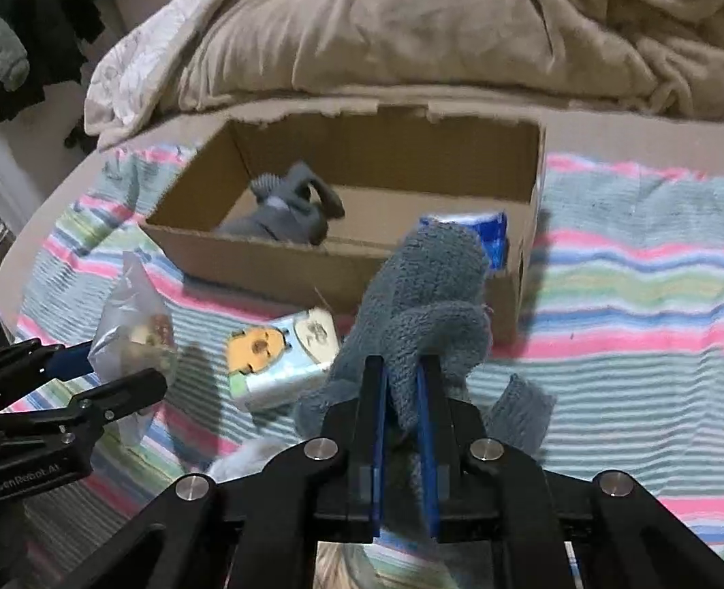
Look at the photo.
The actual distance between pixel x=515, y=52 and pixel x=193, y=11 is close to 55.2 centimeters.
Relative to the camera, pixel x=142, y=5 sits at a depth of 133.6 centimeters.
Of pixel x=193, y=11 and pixel x=515, y=52, the one nearer the lens is pixel x=515, y=52.
